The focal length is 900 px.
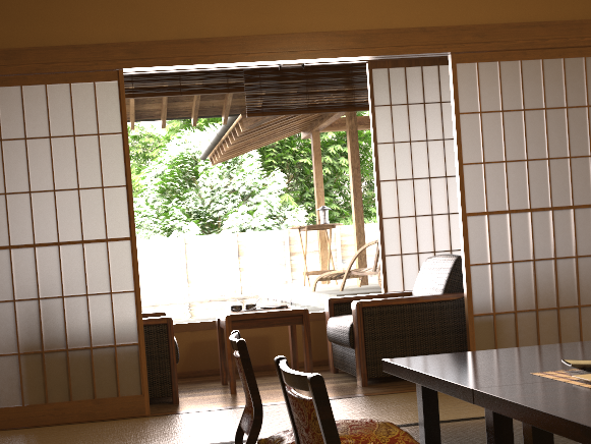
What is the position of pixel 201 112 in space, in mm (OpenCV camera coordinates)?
(-877, -1016, 8480)

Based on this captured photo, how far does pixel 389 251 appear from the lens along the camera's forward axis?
12250 mm

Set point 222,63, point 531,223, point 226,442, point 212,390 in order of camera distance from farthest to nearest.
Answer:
1. point 212,390
2. point 531,223
3. point 222,63
4. point 226,442

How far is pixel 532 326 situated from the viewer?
839cm

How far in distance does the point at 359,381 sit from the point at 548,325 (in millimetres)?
3751

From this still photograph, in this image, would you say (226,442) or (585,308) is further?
(585,308)

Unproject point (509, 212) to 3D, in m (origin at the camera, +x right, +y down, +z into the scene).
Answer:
(1.25, -0.05, 5.44)

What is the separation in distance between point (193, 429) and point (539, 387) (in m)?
2.10

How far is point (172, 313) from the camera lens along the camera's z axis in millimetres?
9525

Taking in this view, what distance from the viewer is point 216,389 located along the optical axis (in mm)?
5855

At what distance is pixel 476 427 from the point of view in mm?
4076

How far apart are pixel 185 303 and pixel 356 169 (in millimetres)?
3209

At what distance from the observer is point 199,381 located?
6333 millimetres

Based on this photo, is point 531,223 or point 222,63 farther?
point 531,223

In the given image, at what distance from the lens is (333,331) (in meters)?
6.06

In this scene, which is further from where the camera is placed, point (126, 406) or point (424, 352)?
point (424, 352)

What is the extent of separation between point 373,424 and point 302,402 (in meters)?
1.36

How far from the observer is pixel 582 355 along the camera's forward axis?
3558 millimetres

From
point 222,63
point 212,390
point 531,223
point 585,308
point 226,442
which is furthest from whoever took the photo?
point 585,308

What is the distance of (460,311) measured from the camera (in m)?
5.69

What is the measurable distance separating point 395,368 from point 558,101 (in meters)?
6.05

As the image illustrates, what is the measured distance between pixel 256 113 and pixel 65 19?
7.22 feet

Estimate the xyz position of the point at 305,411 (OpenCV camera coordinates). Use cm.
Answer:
(3, 46, 216)
